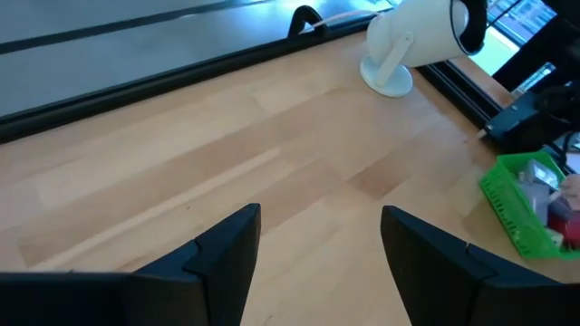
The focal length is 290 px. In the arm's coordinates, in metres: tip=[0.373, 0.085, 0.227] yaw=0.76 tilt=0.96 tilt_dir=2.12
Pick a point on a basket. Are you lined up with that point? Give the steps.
Basket: pixel (535, 244)
Spot straight below the gripper: (237, 306)
Error right in the image ≈ 0.387 m
Error up in the image ≈ 0.085 m
Image right, in the arm's axes = (cos(yaw), sin(yaw)) = (cos(0.76), sin(0.76)) = (0.725, 0.689)
Image up, in the arm's axes = (-sin(yaw), cos(yaw)) = (-0.689, 0.725)
Move = error right × image right + error up × image up = 0.387 × (0.725, 0.689) + 0.085 × (-0.689, 0.725) = (0.222, 0.328) m
Goal = tip + move = (0.373, 0.085) + (0.222, 0.328) = (0.595, 0.413) m
Length of the move = √(0.222² + 0.328²) = 0.396 m
Lined up (within 0.02 m)? 0.396 ≥ 0.02, so no
